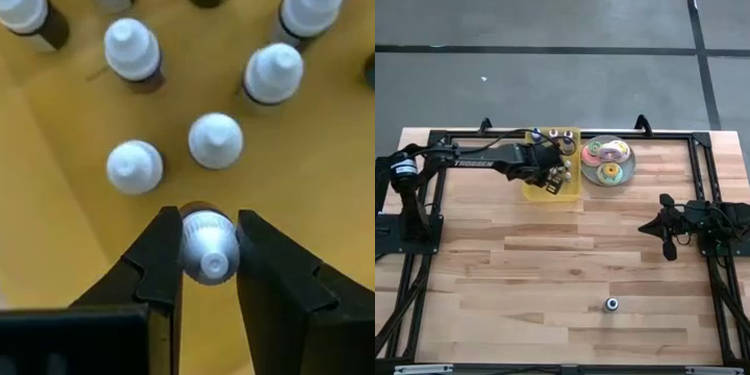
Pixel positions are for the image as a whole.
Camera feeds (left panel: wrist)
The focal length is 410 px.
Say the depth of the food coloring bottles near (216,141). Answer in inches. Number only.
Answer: 5
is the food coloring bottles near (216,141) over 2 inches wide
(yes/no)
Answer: No.
